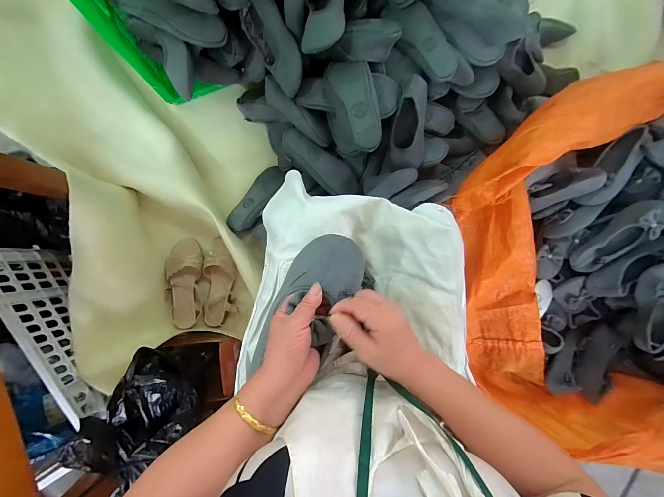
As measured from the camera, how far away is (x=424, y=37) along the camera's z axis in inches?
26.16

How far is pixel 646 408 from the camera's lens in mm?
917

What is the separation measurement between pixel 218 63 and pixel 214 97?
121mm

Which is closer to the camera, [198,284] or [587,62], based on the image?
[198,284]

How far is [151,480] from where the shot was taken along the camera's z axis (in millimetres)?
295

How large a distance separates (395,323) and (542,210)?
2.480 ft

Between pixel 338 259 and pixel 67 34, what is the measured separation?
41.05 inches

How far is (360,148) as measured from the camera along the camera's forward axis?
0.680 m

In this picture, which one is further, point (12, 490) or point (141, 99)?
point (141, 99)

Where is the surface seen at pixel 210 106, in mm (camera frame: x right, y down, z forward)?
(-345, -401, 823)

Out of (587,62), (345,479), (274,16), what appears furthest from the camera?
(587,62)

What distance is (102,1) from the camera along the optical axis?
580mm

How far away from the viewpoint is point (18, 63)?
77.9 centimetres

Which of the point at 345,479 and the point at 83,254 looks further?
the point at 83,254

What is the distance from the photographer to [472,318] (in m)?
0.873

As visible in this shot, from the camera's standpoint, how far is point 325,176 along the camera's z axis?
754mm

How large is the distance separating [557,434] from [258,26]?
1391mm

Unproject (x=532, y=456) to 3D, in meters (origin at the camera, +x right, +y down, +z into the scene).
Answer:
(0.222, 0.230, 0.322)

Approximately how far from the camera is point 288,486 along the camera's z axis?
0.663 feet

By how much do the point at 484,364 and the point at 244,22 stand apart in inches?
44.26

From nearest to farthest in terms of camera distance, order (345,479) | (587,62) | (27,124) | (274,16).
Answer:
(345,479), (274,16), (27,124), (587,62)

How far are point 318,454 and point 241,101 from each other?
0.859 m

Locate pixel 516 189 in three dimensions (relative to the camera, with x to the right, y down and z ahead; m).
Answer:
(0.472, -0.151, 0.744)
